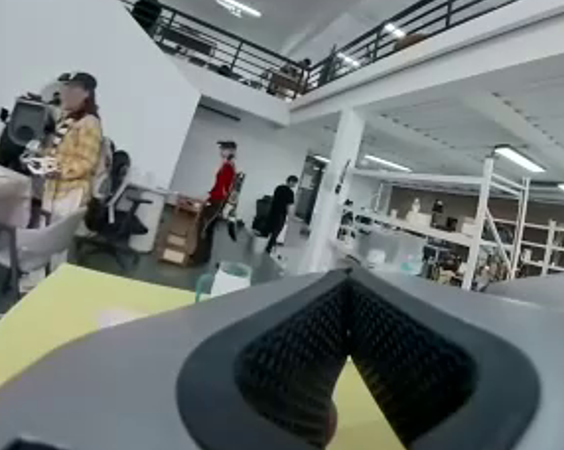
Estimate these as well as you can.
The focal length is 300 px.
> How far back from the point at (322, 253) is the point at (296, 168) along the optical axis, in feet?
roughly 10.8 feet
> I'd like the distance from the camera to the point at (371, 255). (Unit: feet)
roughly 8.9 feet
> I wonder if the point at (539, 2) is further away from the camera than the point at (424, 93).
nope
